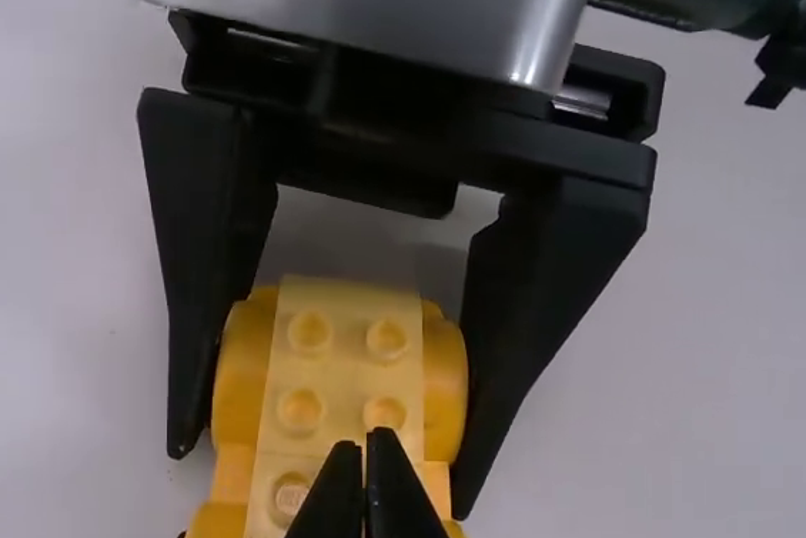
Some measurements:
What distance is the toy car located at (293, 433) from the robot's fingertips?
1.7 centimeters
